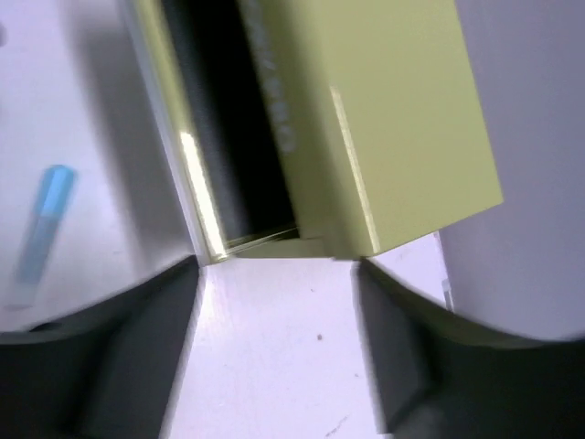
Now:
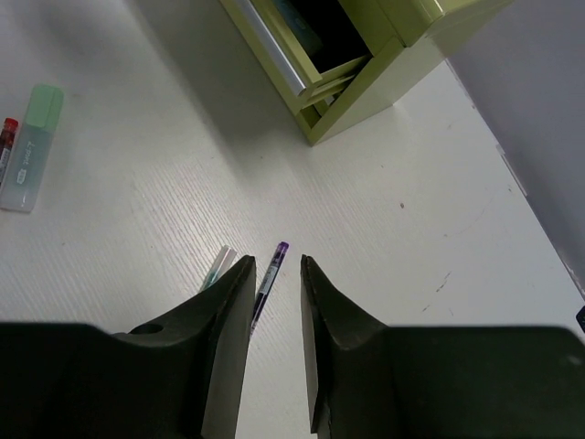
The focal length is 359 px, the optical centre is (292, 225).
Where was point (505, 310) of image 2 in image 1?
out of view
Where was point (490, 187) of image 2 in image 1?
hidden
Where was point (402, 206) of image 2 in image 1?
[320, 338]
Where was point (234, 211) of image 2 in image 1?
hidden
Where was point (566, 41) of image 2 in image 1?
[533, 220]
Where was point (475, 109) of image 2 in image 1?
[435, 239]
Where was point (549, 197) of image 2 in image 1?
hidden
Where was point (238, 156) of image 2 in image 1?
[148, 257]
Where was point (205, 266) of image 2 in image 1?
hidden
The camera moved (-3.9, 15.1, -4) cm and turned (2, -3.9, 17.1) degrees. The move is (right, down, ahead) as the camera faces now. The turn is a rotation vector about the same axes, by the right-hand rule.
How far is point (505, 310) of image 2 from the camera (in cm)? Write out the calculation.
Match in image 1: out of view, so can't triangulate
Estimated depth: about 47.2 cm
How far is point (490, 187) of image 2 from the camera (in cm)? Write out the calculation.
Match in image 1: hidden, so can't triangulate
Estimated depth: about 51.8 cm
